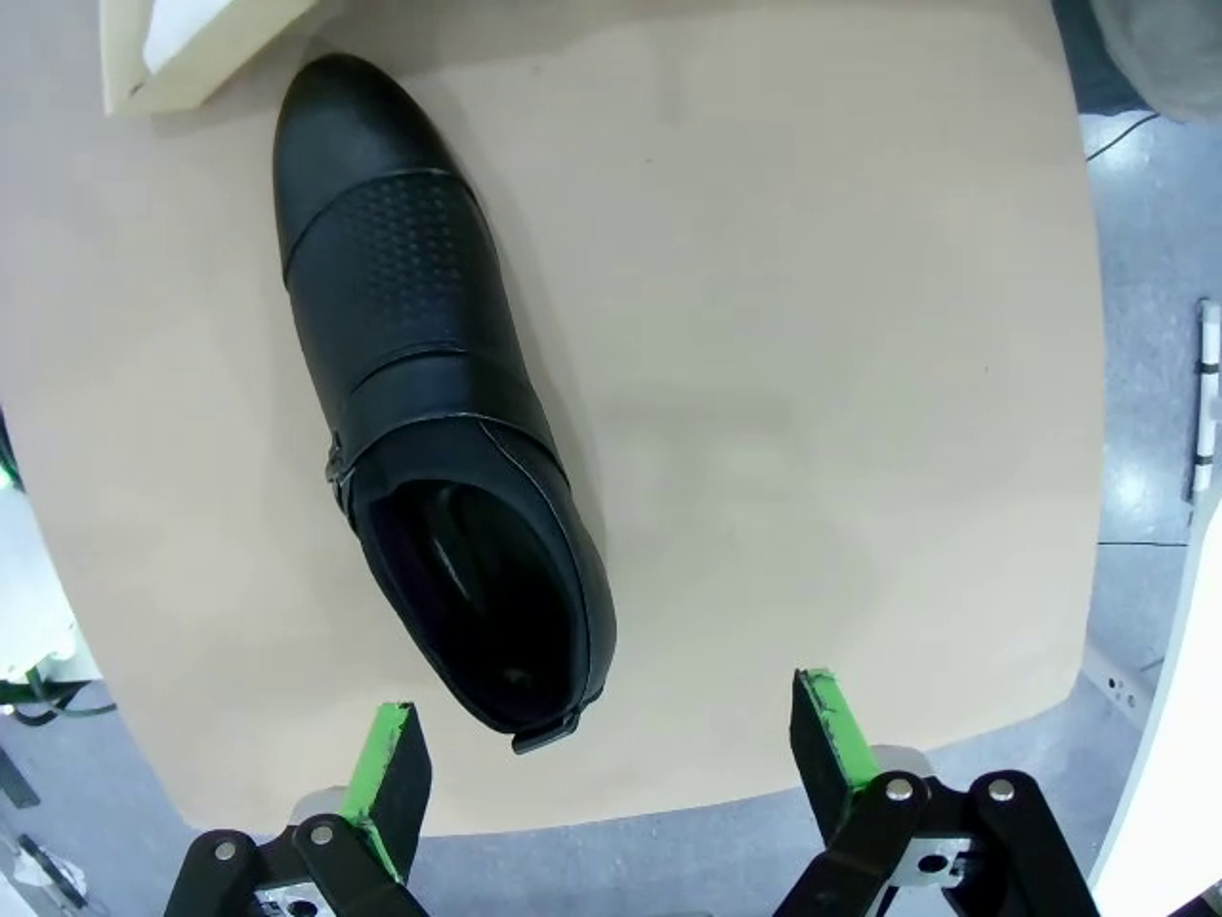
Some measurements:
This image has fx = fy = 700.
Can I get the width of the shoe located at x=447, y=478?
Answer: About 6.8 cm
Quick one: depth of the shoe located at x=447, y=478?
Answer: About 19.3 cm
